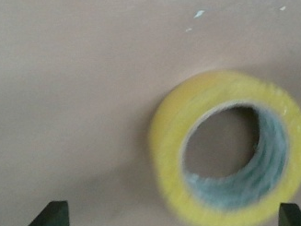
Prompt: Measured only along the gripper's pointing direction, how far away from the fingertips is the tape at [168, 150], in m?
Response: 0.061 m

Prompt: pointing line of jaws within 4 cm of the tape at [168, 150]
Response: yes

